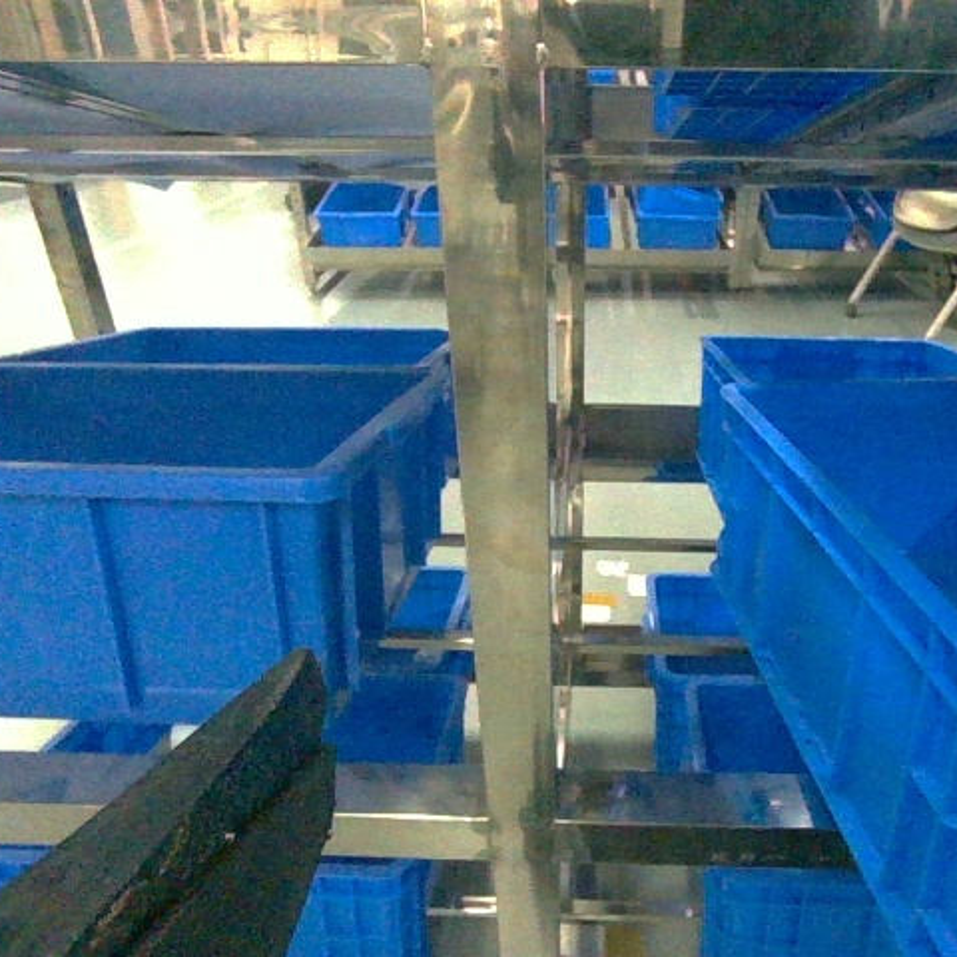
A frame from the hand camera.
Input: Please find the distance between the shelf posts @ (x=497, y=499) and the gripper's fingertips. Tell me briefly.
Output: Straight-line range from the fingertips to the shelf posts @ (x=497, y=499): 244 millimeters.
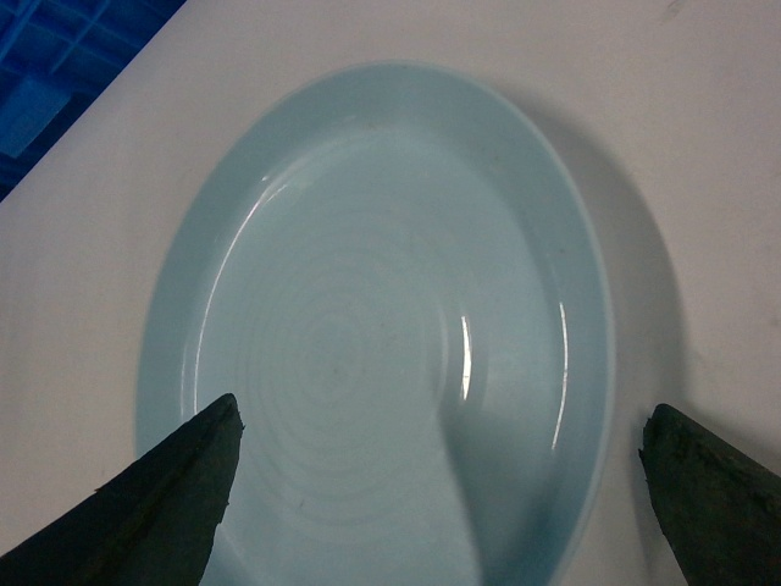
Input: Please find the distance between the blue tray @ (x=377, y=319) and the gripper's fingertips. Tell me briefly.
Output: Straight-line range from the fingertips to the blue tray @ (x=377, y=319): 57 millimeters.
